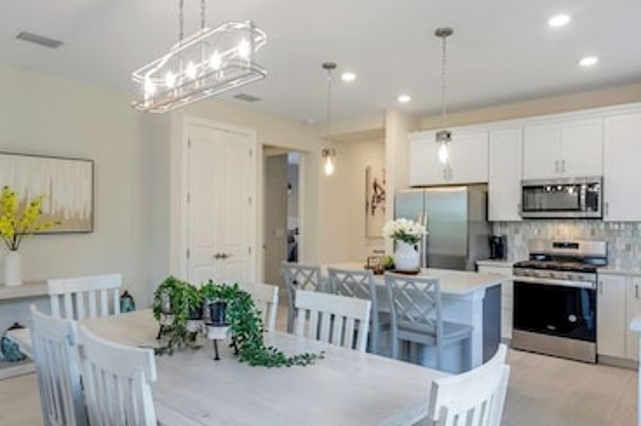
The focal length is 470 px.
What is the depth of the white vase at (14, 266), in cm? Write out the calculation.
Edge pixels: (13, 250), (13, 286)
Actual size ≈ 30.1 cm
Size in pixels = 286 - 250 = 36 px
Distance from the camera = focal length · actual size / size in pixels = 470 · 30.1 / 36 = 393.0 cm
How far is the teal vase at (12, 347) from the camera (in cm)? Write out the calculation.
Edge pixels: (13, 323), (18, 362)
Actual size ≈ 33.8 cm
Size in pixels = √((18 - 13)² + (362 - 323)²) = 39 px
Distance from the camera = focal length · actual size / size in pixels = 470 · 33.8 / 39 = 407.3 cm
